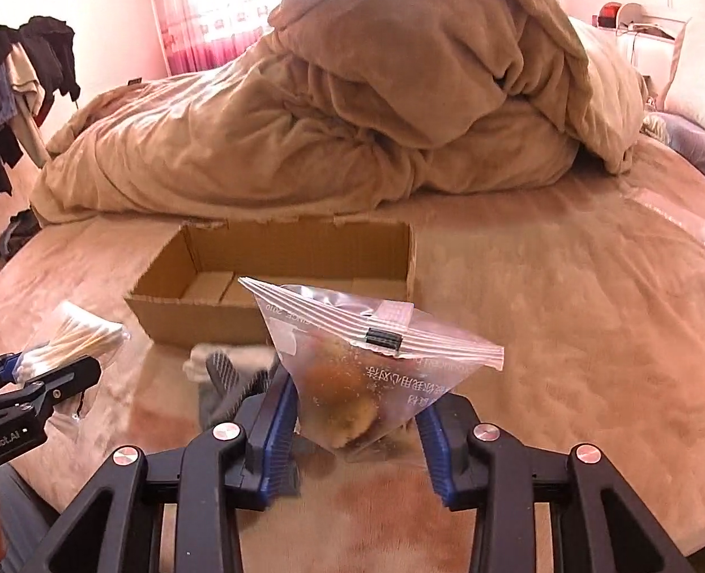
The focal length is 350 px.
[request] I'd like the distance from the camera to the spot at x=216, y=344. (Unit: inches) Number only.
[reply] 11.1
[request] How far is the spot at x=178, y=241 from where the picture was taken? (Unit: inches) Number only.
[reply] 13.7
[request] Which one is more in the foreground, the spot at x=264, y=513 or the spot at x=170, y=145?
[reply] spot at x=264, y=513
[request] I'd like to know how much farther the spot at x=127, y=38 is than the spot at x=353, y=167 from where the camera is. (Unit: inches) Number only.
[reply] 51.3
